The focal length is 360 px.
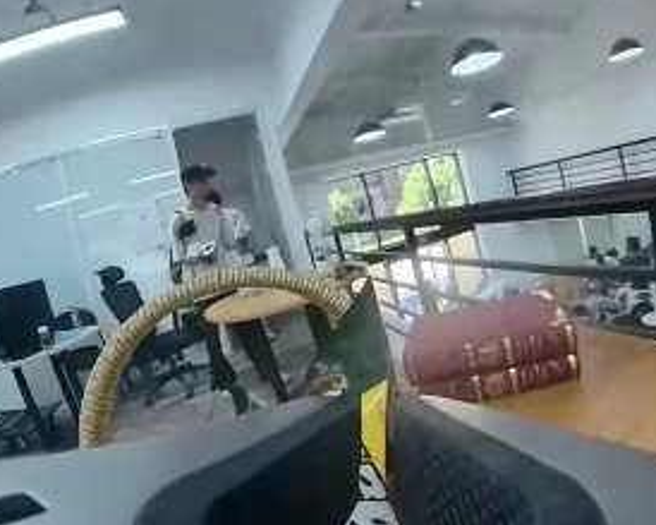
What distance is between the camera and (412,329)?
65.6cm

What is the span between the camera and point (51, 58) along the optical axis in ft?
9.064

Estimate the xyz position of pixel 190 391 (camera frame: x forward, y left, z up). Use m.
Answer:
(3.011, 1.181, -1.112)

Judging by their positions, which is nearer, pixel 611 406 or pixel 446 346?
pixel 611 406

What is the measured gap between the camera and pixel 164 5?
2.909 metres

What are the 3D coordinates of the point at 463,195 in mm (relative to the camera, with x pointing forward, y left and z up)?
(5647, -2230, 1090)

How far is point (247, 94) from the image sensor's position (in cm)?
339.0

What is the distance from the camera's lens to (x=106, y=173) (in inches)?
124.48

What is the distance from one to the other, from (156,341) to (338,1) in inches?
114.45

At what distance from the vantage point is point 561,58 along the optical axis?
4.539 meters

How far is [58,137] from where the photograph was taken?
116.81 inches

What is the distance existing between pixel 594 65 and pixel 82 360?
7217mm

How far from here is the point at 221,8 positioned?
3134 mm

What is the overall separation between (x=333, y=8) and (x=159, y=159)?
2348mm

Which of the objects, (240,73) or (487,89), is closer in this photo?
(240,73)

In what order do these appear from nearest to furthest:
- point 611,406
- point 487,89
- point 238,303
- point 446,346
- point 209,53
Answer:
1. point 611,406
2. point 446,346
3. point 238,303
4. point 209,53
5. point 487,89

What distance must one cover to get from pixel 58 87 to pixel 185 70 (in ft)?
4.152

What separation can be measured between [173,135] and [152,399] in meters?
2.452

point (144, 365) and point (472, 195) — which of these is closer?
point (144, 365)

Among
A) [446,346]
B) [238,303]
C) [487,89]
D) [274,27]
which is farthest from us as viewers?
[487,89]

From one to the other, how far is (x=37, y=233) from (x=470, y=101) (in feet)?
20.035

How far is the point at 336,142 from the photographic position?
17.749 feet

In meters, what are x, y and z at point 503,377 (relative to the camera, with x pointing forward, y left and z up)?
(0.516, -0.267, -0.184)
